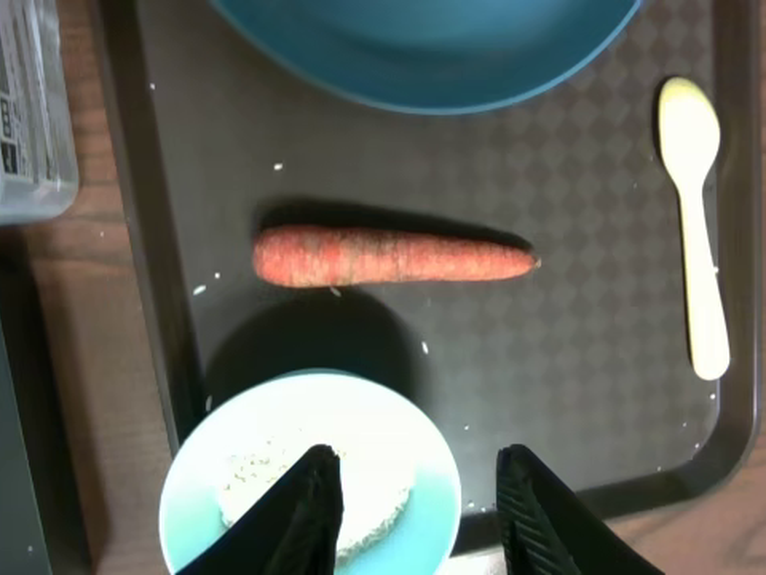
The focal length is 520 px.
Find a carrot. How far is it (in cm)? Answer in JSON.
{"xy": [308, 256], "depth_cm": 22.1}
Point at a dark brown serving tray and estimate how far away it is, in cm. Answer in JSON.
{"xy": [540, 361], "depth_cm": 27.0}
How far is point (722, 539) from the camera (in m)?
0.310
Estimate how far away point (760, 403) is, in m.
0.293
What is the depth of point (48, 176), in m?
0.185
